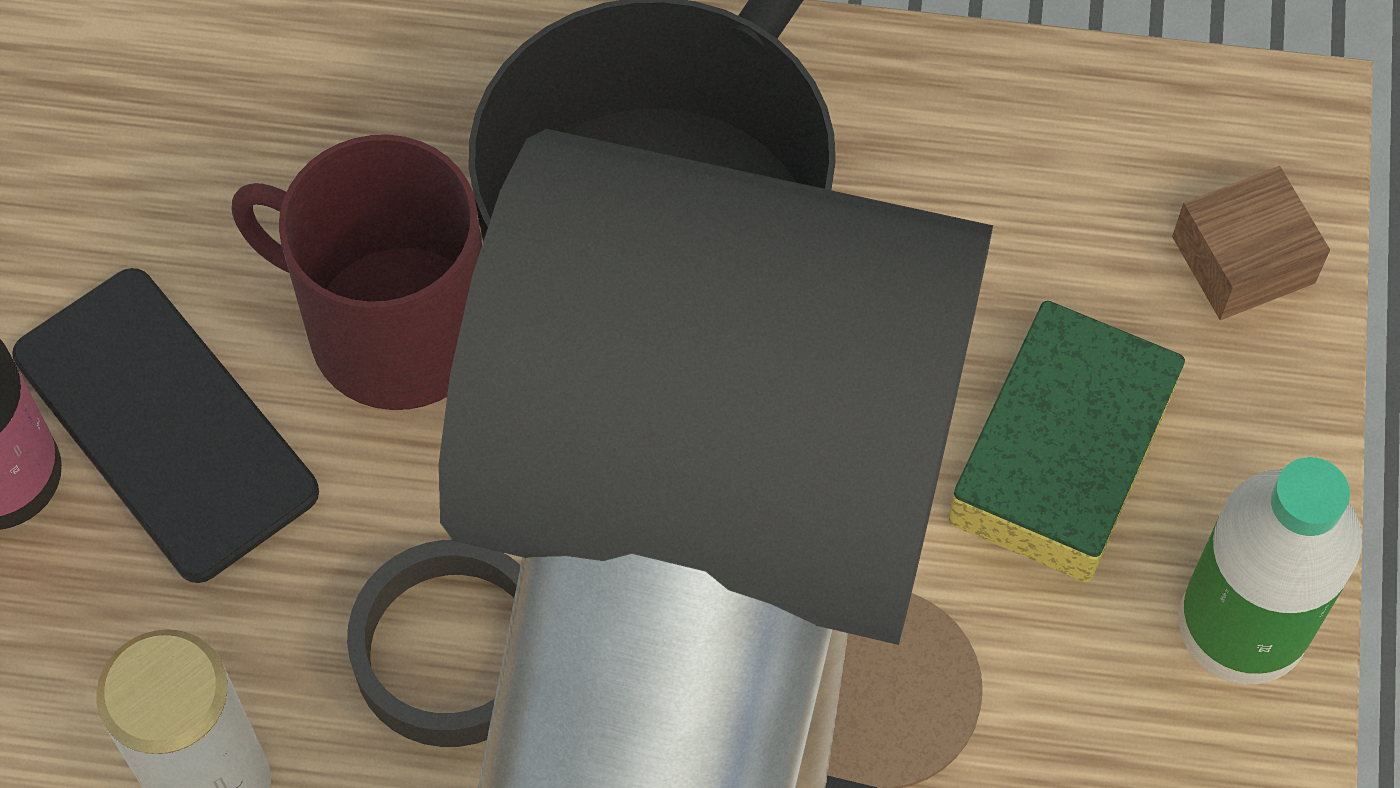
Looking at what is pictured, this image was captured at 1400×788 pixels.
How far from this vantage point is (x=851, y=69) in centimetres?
136.9

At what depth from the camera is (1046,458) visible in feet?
4.047

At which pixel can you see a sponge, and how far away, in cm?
(1065, 440), 123.8 cm

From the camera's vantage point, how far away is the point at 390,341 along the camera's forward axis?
4.001 feet

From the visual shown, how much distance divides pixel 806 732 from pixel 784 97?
2.299ft

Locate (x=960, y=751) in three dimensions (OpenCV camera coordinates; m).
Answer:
(0.118, 0.162, 1.209)

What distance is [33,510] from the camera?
1256 mm

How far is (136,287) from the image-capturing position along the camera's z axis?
130.4 cm

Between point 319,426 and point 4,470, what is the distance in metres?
0.151

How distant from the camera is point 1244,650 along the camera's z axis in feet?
3.904

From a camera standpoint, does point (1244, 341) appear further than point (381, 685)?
Yes

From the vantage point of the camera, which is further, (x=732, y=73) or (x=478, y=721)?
(x=732, y=73)

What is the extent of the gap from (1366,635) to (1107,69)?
0.964 metres

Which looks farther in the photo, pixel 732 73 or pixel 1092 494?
pixel 732 73

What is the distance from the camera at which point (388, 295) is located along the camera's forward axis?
1307 mm

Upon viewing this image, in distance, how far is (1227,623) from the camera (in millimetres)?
1177

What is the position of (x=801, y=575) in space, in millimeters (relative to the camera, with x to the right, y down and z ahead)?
(22, 39, 574)

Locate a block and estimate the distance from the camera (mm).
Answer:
[1250, 242], 1287 mm

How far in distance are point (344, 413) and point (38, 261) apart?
0.578 ft
